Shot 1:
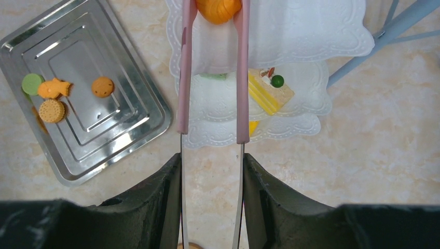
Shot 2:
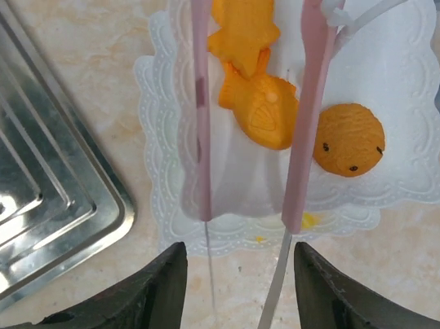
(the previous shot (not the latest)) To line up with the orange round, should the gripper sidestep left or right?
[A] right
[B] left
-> [B] left
